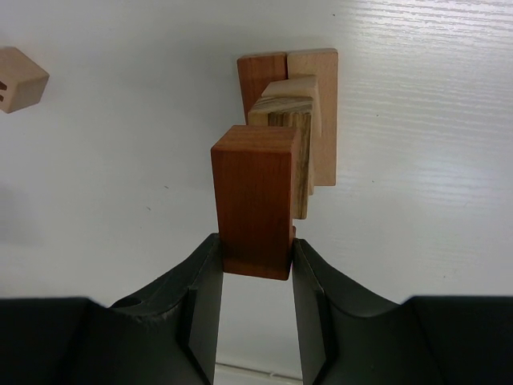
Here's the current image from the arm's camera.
Assuming the tan cube at (24, 79) and the reddish-brown block at (253, 158) were identical in real size, which would cover more pixels, the reddish-brown block at (253, 158) or the tan cube at (24, 79)?
(A) the reddish-brown block
(B) the tan cube
Answer:
A
Which direction, right or left, would you tug the tan cube at (24, 79) to get it farther from the middle of the image?
(A) left
(B) right
Answer:
A
Which is safer from a crop that removes the top part of the photo, the reddish-brown block at (253, 158) or the tan cube at (24, 79)?
(A) the tan cube
(B) the reddish-brown block
Answer:
B
